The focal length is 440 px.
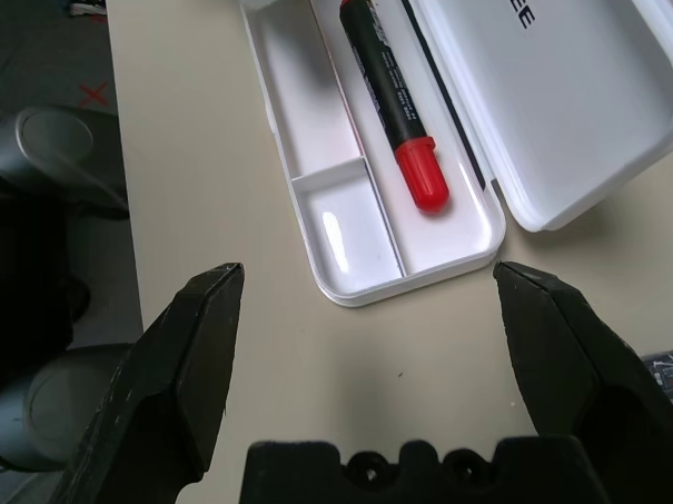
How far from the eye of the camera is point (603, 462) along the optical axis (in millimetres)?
78

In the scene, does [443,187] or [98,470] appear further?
[443,187]

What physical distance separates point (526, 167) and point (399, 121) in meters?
0.060

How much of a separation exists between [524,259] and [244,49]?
187mm

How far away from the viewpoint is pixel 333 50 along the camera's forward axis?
237 mm

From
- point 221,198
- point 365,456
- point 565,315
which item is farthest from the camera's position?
point 221,198

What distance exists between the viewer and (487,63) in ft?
0.626

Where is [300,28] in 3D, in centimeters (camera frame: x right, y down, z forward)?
(-2.0, -12.5, 24.5)

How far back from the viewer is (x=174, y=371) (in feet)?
0.264

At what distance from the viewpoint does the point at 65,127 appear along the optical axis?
393mm

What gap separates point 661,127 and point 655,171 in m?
0.105

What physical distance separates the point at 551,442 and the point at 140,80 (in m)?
0.267

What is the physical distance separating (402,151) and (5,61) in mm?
1595

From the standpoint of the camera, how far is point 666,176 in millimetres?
196

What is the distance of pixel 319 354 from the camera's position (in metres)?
0.194

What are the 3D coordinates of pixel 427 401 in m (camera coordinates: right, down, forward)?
(0.038, 0.062, 0.182)

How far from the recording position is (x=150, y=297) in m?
0.213

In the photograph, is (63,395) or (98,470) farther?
(63,395)

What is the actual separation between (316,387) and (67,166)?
1.079 feet

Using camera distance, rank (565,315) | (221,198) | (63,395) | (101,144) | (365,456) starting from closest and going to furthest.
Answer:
(365,456)
(565,315)
(221,198)
(63,395)
(101,144)

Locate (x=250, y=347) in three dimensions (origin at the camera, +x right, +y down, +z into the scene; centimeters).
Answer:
(-3.9, 4.3, 19.9)

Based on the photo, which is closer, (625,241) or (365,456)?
(365,456)

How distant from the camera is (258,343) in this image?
0.199m
